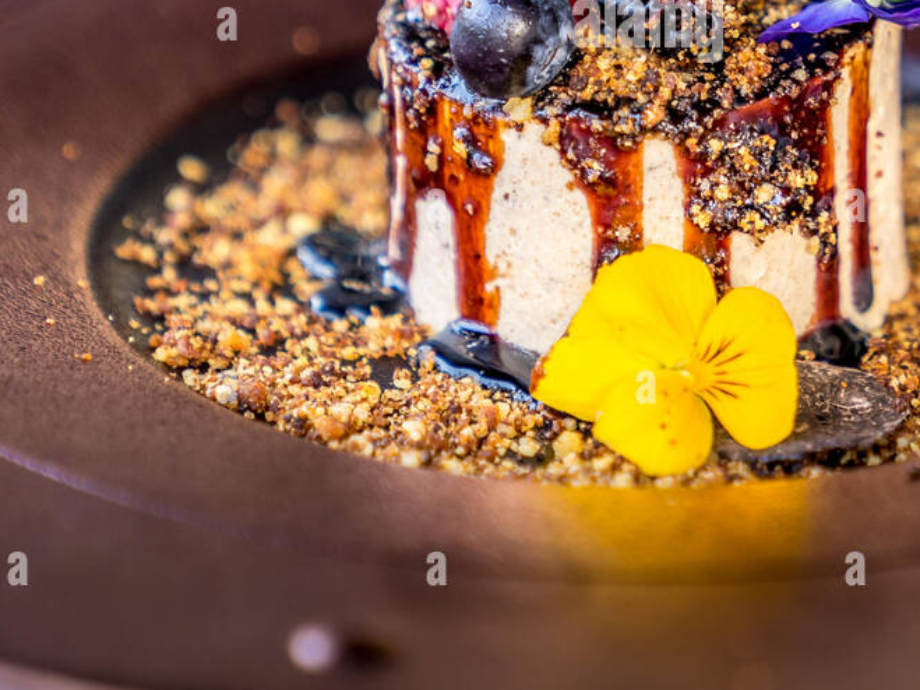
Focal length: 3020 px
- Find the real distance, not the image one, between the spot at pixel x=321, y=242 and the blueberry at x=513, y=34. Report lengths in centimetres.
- Approx. 6 cm
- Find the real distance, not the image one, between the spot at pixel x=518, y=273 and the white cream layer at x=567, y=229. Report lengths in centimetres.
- Approx. 1 cm
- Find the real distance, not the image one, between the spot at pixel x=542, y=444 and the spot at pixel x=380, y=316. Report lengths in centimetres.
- Approx. 4 cm
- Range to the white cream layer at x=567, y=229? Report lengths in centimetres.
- Approx. 36 cm
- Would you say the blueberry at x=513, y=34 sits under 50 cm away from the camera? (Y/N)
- Y
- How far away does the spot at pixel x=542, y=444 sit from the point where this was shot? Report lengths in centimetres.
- Approx. 35 cm
